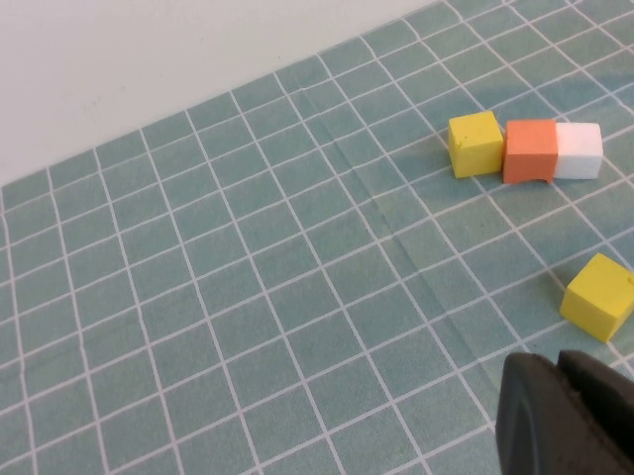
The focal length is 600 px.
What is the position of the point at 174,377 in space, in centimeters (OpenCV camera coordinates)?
(-10.7, 9.9, 45.3)

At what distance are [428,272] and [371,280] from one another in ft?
0.144

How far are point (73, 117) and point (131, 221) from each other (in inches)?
5.12

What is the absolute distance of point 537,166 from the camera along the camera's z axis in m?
0.482

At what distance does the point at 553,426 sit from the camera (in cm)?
8.7

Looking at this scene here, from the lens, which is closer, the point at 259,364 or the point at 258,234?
the point at 259,364

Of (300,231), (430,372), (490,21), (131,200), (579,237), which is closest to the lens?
(430,372)

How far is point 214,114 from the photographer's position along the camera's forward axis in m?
0.630

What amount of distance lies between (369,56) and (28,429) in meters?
0.473

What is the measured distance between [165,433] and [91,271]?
0.175 meters

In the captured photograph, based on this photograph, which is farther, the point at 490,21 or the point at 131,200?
the point at 490,21

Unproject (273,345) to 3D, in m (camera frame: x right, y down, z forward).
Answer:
(-0.034, 0.076, 0.455)

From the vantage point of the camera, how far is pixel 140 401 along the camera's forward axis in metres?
0.446

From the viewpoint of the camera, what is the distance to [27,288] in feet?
1.733

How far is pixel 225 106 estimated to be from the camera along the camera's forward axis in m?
0.635

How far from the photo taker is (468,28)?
25.27 inches

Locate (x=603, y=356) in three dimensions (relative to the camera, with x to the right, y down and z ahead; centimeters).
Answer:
(18.9, 7.4, 40.4)

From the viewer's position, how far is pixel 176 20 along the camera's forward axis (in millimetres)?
571

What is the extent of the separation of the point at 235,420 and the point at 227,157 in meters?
0.267

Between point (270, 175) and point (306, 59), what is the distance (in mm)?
169

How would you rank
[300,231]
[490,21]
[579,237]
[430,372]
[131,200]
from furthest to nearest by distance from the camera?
[490,21], [131,200], [300,231], [579,237], [430,372]

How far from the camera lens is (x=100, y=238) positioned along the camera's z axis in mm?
551

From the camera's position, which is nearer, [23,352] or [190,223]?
[23,352]
